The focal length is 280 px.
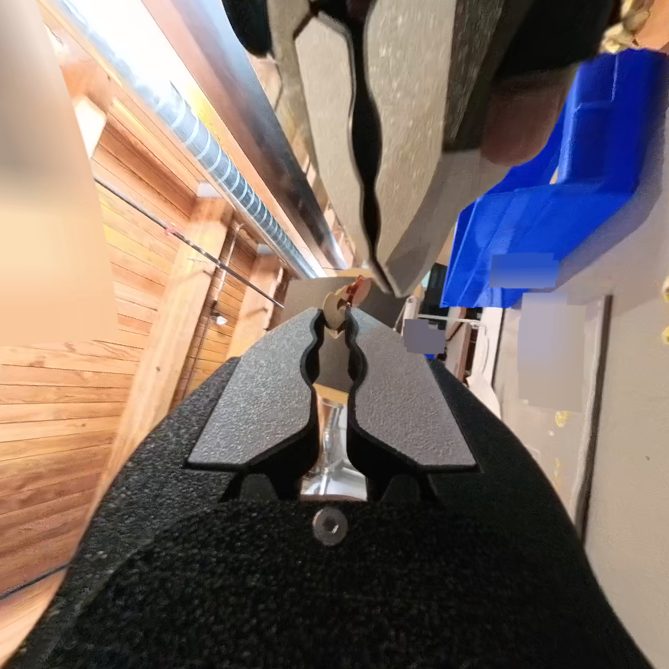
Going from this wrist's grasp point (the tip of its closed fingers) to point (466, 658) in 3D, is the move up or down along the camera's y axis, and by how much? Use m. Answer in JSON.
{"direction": "down", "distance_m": 0.053}

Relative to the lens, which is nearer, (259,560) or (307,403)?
(259,560)

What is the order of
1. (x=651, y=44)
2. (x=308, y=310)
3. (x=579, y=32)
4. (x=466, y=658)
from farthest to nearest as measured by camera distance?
(x=651, y=44) > (x=308, y=310) > (x=579, y=32) > (x=466, y=658)

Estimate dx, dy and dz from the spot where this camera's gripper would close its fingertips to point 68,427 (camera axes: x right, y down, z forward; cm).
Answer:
(-212.9, 75.8, 210.7)

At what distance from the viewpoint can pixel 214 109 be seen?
7.527ft

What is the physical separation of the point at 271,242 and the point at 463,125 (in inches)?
133.24

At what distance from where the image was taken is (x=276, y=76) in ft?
11.359

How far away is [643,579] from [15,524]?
3357mm

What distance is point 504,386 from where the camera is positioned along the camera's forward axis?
0.397 m

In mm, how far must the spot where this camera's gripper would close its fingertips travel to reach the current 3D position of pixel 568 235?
256

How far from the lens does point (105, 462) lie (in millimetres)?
2582

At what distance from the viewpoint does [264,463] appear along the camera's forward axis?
6.4cm

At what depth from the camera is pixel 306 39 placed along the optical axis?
0.090 metres

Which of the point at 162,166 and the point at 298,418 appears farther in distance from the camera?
the point at 162,166

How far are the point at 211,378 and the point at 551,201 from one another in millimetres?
269

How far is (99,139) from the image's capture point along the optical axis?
2.082m

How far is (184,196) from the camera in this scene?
2.846 m

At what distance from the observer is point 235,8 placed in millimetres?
1123

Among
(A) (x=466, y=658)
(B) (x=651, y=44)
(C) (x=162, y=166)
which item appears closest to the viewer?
(A) (x=466, y=658)

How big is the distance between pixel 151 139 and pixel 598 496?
3376 millimetres

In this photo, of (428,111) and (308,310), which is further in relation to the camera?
(308,310)

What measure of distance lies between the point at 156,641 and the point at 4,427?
9.577ft

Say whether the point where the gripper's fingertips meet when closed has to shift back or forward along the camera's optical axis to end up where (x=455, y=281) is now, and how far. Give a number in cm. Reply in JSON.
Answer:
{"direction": "forward", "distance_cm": 23.8}

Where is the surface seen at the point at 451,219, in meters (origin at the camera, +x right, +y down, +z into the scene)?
(0.037, -0.037, 0.089)

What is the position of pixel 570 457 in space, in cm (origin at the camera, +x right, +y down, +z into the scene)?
(17.5, 9.2, 20.9)

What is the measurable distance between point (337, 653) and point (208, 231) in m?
3.287

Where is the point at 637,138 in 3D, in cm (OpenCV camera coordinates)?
(22.0, -14.2, 20.4)
